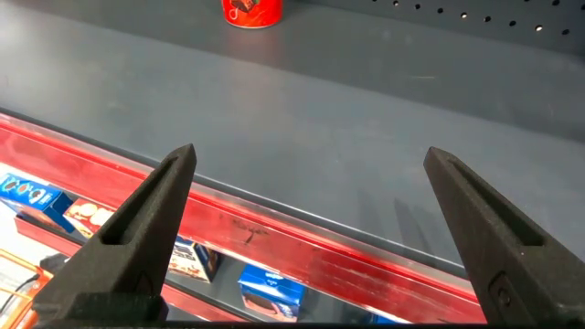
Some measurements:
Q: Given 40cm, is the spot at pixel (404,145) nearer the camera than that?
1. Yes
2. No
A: 1. Yes
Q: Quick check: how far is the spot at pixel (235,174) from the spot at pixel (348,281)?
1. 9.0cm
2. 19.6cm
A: 1. 9.0cm
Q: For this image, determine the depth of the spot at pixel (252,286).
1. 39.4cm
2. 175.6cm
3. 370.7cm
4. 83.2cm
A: 1. 39.4cm
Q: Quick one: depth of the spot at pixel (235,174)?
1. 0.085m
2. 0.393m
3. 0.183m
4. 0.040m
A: 3. 0.183m
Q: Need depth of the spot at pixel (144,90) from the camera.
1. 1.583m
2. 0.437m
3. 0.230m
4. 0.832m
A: 3. 0.230m
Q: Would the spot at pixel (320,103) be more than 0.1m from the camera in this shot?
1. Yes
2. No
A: 1. Yes
